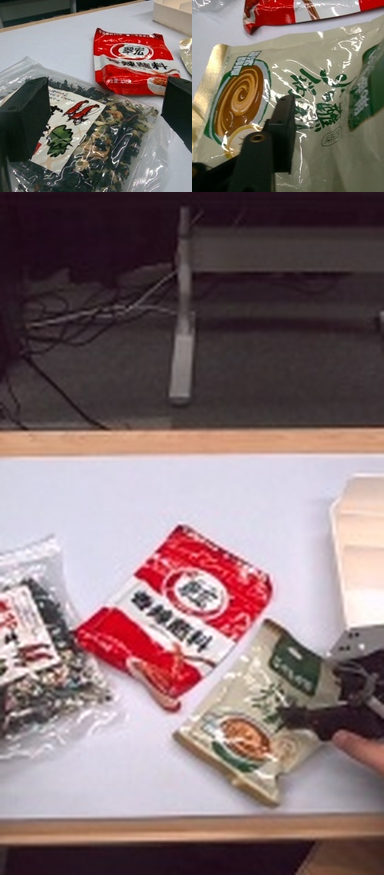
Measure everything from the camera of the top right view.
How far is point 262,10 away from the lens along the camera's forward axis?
17.0 cm

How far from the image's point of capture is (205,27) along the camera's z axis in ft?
0.698

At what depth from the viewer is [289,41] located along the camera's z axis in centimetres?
15.5

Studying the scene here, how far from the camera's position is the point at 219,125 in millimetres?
120

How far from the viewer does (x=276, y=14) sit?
166 mm

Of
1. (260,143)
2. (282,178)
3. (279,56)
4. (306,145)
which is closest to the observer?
(260,143)

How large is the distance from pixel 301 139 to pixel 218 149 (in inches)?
1.85

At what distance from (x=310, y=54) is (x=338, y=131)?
71mm

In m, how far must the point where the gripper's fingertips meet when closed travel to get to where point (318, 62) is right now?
0.037

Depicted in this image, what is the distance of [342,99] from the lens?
3.72 inches

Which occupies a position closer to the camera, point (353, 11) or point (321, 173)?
point (321, 173)

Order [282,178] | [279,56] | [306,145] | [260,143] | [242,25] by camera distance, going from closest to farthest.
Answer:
[260,143] < [282,178] < [306,145] < [279,56] < [242,25]

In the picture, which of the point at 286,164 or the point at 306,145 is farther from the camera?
the point at 306,145

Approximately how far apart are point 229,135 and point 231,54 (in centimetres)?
7.6

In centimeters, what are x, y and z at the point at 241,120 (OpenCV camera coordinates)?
(-3.0, 1.6, 11.8)

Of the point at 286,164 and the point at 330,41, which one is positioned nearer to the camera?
the point at 286,164

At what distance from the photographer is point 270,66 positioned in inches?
5.30

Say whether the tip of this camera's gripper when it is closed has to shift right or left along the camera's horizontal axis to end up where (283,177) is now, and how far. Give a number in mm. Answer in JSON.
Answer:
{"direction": "left", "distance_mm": 22}

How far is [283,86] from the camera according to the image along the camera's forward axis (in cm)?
11.1

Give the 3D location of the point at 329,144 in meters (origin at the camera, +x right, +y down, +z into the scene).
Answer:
(0.025, 0.029, 0.102)

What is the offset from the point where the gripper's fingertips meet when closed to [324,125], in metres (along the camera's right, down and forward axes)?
(0.004, 0.012, 0.001)

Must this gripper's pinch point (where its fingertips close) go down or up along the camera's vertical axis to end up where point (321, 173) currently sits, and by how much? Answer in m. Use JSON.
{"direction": "down", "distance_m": 0.039}

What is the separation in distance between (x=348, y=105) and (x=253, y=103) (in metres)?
0.064

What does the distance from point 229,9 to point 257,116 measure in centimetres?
16.1

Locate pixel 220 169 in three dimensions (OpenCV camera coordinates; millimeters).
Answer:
(-24, 26, 64)

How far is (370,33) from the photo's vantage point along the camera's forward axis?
12.5 centimetres

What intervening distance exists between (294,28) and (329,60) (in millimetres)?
54
